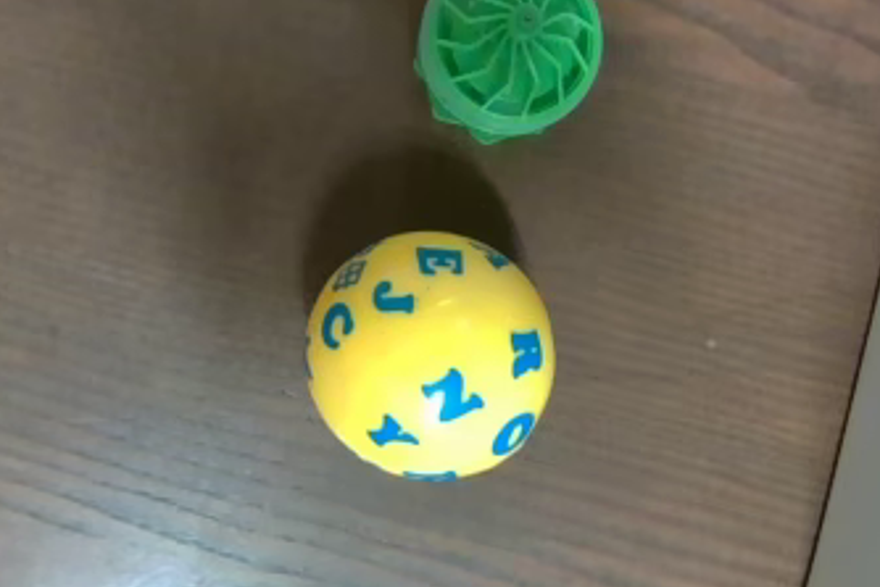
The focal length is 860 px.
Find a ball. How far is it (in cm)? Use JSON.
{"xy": [430, 348], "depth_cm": 20.0}
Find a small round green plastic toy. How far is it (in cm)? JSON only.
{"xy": [512, 22], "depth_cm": 23.6}
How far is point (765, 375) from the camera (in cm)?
27.3
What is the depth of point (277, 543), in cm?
26.3
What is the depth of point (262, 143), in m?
0.257
